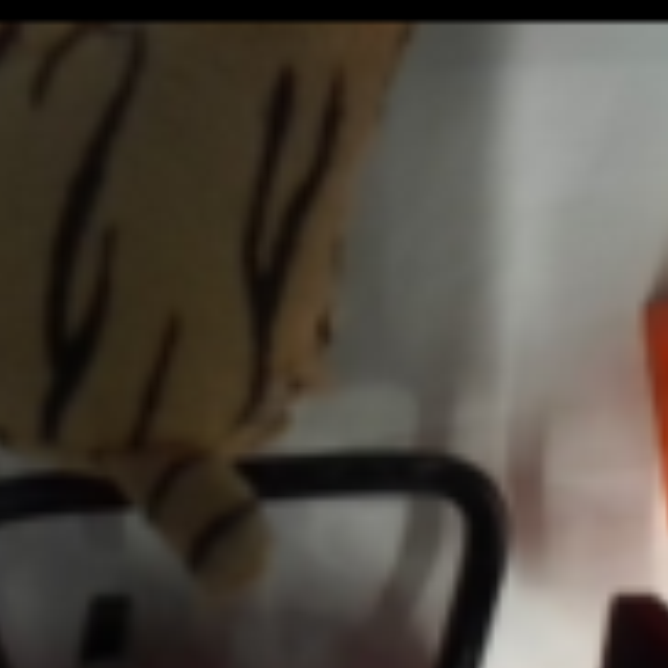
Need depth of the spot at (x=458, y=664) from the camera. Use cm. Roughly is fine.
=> The estimated depth of the spot at (x=458, y=664) from the camera is 17 cm.
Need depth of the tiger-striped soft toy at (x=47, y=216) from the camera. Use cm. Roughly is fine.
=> The estimated depth of the tiger-striped soft toy at (x=47, y=216) from the camera is 11 cm.
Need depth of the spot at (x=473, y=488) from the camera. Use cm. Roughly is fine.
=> The estimated depth of the spot at (x=473, y=488) from the camera is 17 cm.
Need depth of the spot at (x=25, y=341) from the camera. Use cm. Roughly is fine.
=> The estimated depth of the spot at (x=25, y=341) from the camera is 11 cm.
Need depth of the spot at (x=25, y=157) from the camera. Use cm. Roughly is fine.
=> The estimated depth of the spot at (x=25, y=157) from the camera is 11 cm.
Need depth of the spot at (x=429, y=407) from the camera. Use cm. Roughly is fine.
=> The estimated depth of the spot at (x=429, y=407) from the camera is 20 cm.
